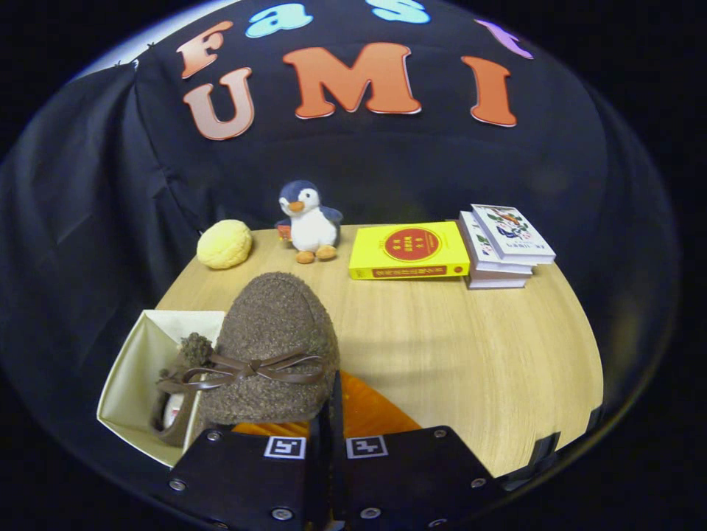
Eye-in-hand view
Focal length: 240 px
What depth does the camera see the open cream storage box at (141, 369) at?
about 9.7 in
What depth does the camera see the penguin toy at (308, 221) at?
about 23.4 in
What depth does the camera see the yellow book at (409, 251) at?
about 21.3 in
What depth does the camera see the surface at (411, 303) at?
about 19.1 in
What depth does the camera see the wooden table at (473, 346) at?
about 15.1 in
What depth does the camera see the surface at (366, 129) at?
about 23.8 in
